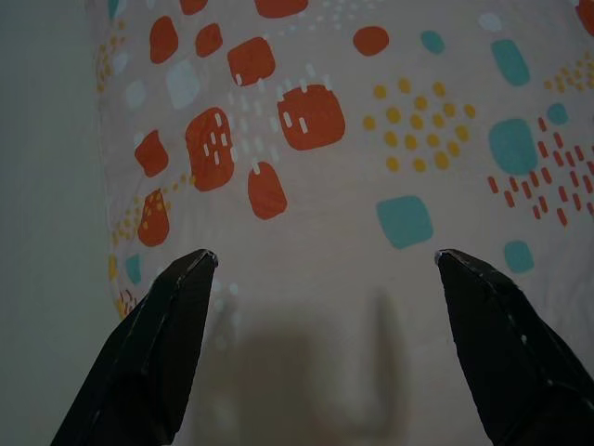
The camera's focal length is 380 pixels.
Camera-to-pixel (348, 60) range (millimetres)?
Estimated at 206 millimetres.
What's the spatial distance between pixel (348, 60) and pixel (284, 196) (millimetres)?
It comes to 83 millimetres.
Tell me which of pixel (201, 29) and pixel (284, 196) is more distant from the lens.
Pixel (201, 29) is further.
